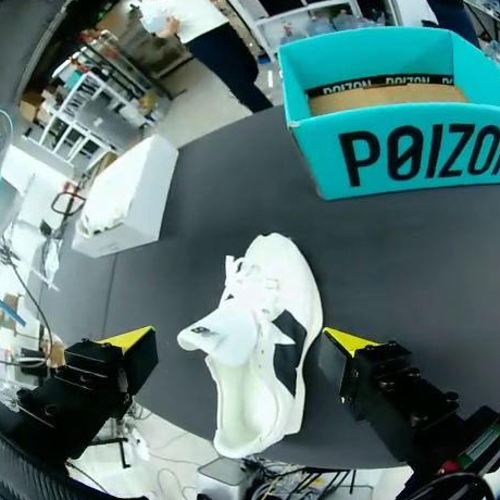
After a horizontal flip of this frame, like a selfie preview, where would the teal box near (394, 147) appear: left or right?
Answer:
left
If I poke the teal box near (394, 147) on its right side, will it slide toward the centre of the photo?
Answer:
yes
